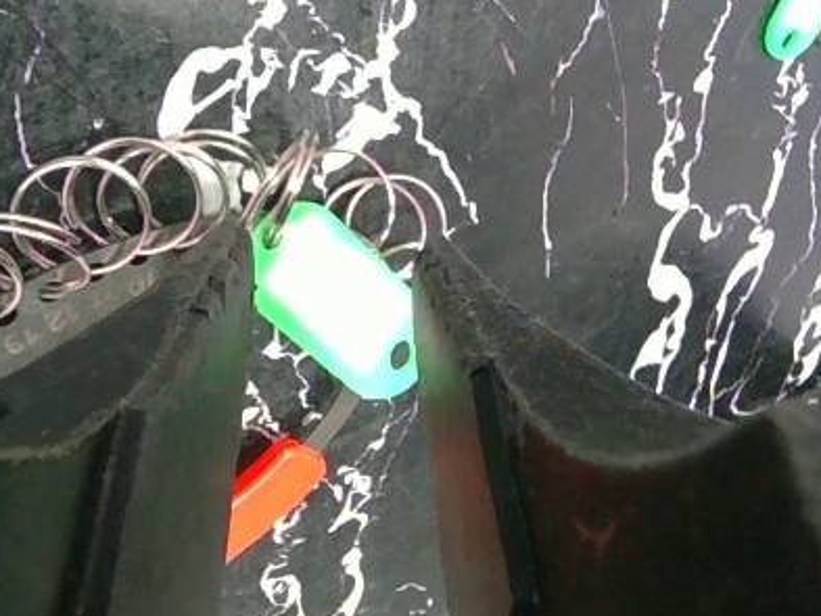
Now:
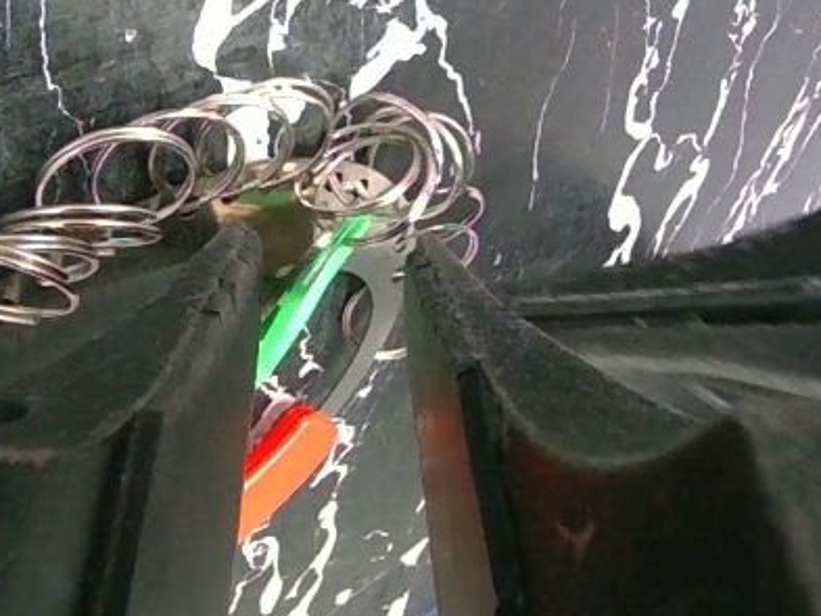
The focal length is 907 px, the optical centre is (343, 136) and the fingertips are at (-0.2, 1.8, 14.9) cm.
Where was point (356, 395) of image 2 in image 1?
[366, 445]
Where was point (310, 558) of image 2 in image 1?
[337, 602]
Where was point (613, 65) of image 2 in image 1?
[626, 139]
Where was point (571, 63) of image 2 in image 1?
[574, 138]
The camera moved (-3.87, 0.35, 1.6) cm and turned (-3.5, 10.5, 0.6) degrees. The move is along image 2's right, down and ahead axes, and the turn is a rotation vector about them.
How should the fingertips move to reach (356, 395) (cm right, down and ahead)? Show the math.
In image 1: (366, 445)
Lens distortion: small
Corrected for the turn = (366, 445) rotated by (3.5, -10.5, -0.6) degrees = (203, 388)
Disparity in x = 203 - 356 = -153 px
Pixels from centre = 203 - 343 = -140 px
Depth = (focal length * move right - pixels from centre * move ahead) / disparity = (907 * (-3.87) - (-140) * 1.6) / (-153) = (-3510.09 - (-224)) / (-153) = -3286.09 / (-153) = 21.5 cm
Right of the camera = (x - centre x) * depth / focal length = (356 - 343) * 21.5 / 907 = 0.3 cm
Down from the camera = (y - centre y) * depth / focal length = (395 - 136) * 21.5 / 907 = 6.1 cm
Offset = (right, down, depth) - fingertips = (0.3, 6.1, 21.5) - (-0.2, 1.8, 14.9) = (0.5, 4.3, 6.6) cm
Would the fingertips close on that exact spot? no
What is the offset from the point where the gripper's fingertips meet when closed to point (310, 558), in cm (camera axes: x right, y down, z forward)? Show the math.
In image 1: (337, 602)
Lens distortion: small
Corrected for the turn = (337, 602) rotated by (3.5, -10.5, -0.6) degrees = (176, 542)
Disparity in x = 176 - 310 = -134 px
Pixels from centre = 176 - 343 = -167 px
Depth = (focal length * move right - pixels from centre * move ahead) / disparity = (907 * (-3.87) - (-167) * 1.6) / (-134) = (-3510.09 - (-267.2)) / (-134) = -3242.89 / (-134) = 24.2 cm
Right of the camera = (x - centre x) * depth / focal length = (310 - 343) * 24.2 / 907 = -0.9 cm
Down from the camera = (y - centre y) * depth / focal length = (558 - 136) * 24.2 / 907 = 11.3 cm
Offset = (right, down, depth) - fingertips = (-0.9, 11.3, 24.2) - (-0.2, 1.8, 14.9) = (-0.7, 9.5, 9.3) cm
Would the fingertips close on that exact spot? no
